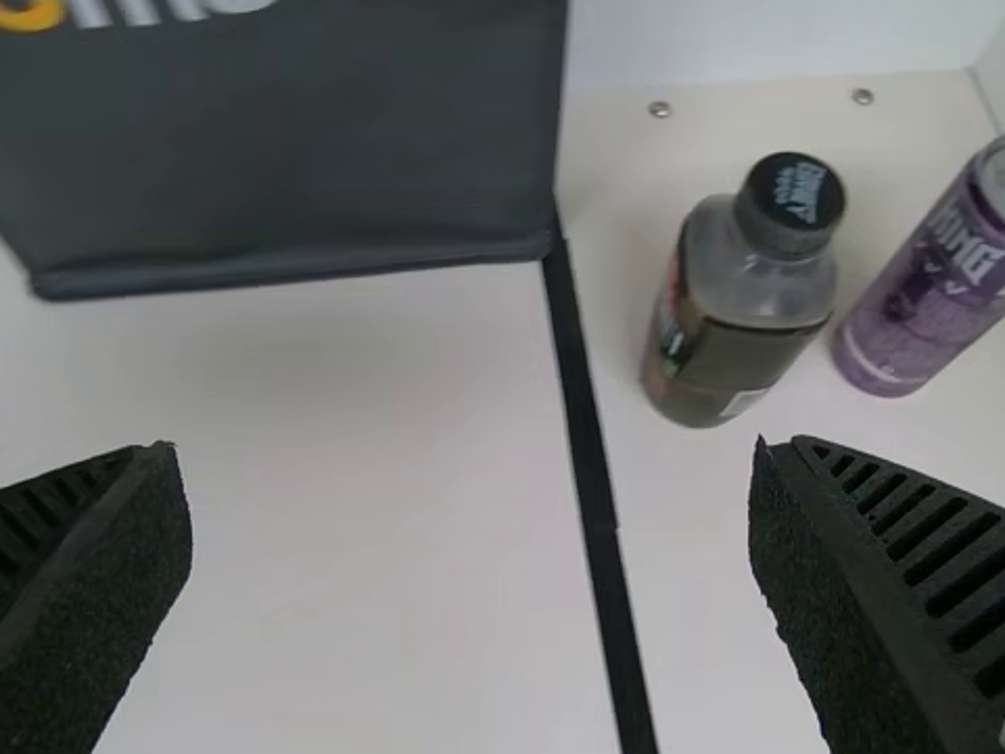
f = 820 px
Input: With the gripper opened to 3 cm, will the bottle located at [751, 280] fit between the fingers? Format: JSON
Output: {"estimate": false}
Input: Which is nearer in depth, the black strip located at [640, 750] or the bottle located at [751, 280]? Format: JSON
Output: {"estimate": "bottle"}
